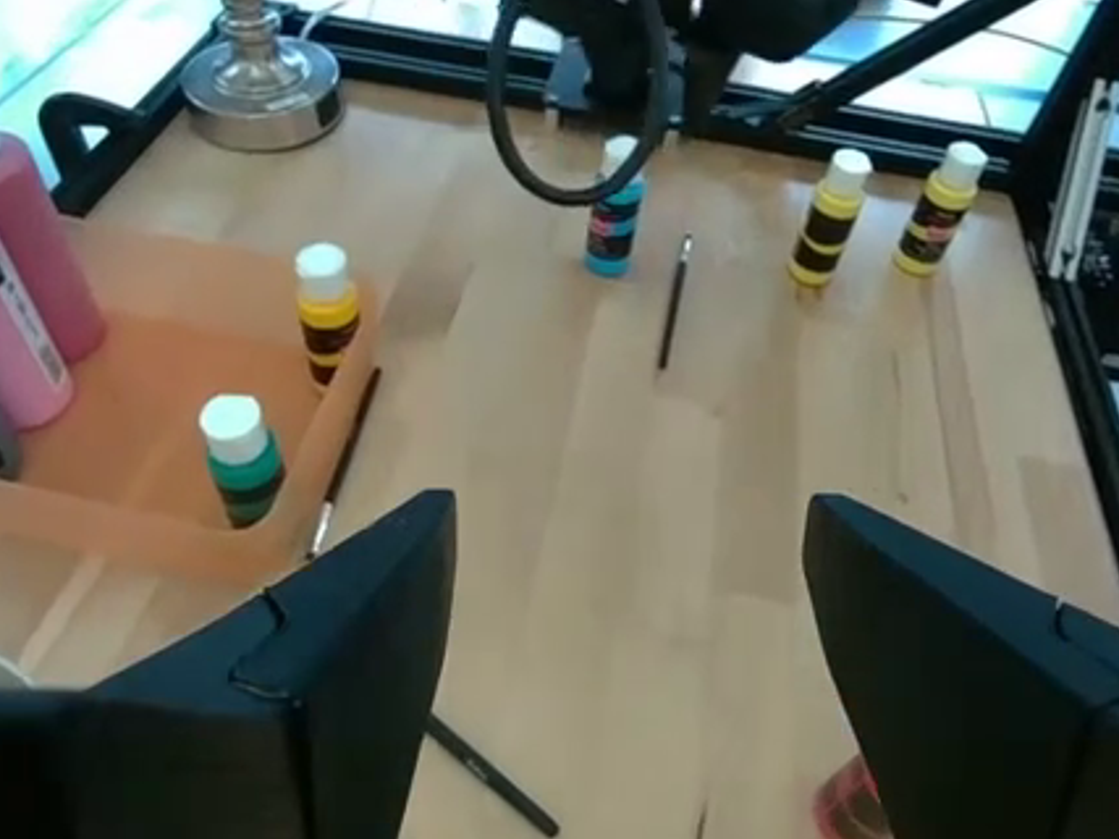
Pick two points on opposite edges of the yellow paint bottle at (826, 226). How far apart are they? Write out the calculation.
True size: about 10.3 cm
Opposite edges: (801, 285), (858, 152)
Size in pixels = sqrt((858 - 801)^2 + (285 - 152)^2) = 145 px
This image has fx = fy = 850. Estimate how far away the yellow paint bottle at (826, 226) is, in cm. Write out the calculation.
Depth = focal length * true size / size in pixels = 850 * 10.3 / 145 = 60.4 cm
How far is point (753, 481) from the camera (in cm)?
51.0
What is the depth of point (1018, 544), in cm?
49.6
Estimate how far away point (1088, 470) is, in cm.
53.9
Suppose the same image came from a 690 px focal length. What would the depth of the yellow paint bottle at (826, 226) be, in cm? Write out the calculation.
Depth = focal length * true size / size in pixels = 690 * 10.3 / 145 = 49.0 cm
